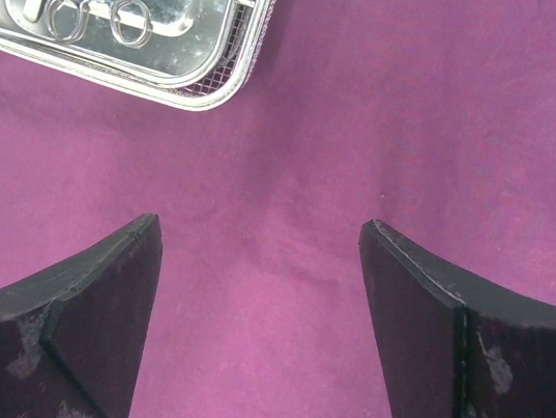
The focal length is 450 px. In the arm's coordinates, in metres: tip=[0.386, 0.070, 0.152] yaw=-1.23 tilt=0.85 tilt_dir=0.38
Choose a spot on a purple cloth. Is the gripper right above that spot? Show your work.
Purple cloth: at (472, 104)
Going straight down, the gripper lands at: (272, 196)
Offset right in the picture ≈ 0.123 m
Offset up in the picture ≈ 0.057 m
Picture right, in the arm's axes = (cos(yaw), sin(yaw)) = (cos(-1.23), sin(-1.23)) = (0.334, -0.942)
Picture up, in the arm's axes = (-sin(yaw), cos(yaw)) = (0.942, 0.334)
Move = offset right * picture right + offset up * picture up = 0.123 * (0.334, -0.942) + 0.057 * (0.942, 0.334) = (0.095, -0.097) m
Goal = tip + move = (0.386, 0.070) + (0.095, -0.097) = (0.481, -0.027) m
Length of the move = sqrt(0.095^2 + (-0.097)^2) = 0.136 m
Lined up (within 0.02 m)? 0.136 >= 0.02, so no
